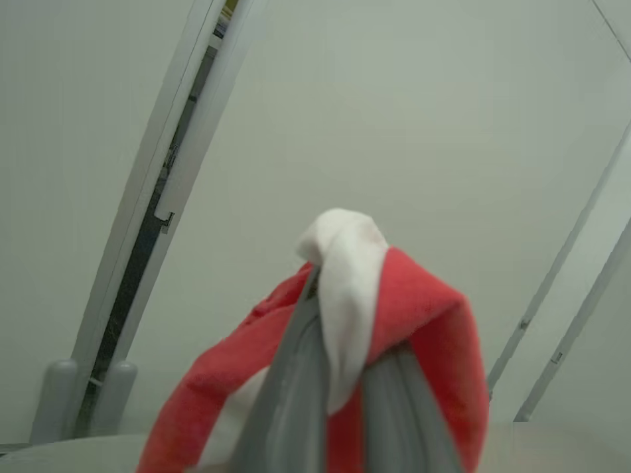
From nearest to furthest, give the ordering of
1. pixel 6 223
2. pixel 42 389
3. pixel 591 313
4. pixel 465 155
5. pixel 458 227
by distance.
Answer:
1. pixel 6 223
2. pixel 42 389
3. pixel 465 155
4. pixel 458 227
5. pixel 591 313

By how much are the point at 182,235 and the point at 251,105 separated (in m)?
0.21

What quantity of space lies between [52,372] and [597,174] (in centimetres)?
129.8

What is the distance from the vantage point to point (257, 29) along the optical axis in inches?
17.13

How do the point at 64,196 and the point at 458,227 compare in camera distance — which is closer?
the point at 64,196

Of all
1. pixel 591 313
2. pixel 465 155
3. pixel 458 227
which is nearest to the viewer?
pixel 465 155

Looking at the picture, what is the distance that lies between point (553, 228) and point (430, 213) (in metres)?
0.47

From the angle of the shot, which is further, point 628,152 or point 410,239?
point 628,152

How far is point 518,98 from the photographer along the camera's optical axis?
0.63 m

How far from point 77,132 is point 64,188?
0.234 ft

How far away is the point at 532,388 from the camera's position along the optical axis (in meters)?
0.87

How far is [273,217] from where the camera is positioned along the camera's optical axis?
1.760 feet

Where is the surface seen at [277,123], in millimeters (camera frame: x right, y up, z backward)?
(-57, 167, -485)

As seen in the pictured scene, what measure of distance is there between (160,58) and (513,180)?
2.380 feet

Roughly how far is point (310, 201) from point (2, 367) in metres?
0.49

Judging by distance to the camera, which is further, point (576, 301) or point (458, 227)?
point (576, 301)

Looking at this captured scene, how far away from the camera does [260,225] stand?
532 mm

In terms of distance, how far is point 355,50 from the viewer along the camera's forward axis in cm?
48.5

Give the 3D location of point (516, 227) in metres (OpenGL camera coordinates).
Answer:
(0.514, 0.022, -0.781)

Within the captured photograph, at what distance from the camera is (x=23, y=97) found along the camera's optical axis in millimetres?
371

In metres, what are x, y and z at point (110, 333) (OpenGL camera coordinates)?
(-0.307, -0.145, -0.510)

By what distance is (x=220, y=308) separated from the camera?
0.56 meters

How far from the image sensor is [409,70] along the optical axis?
52.7cm
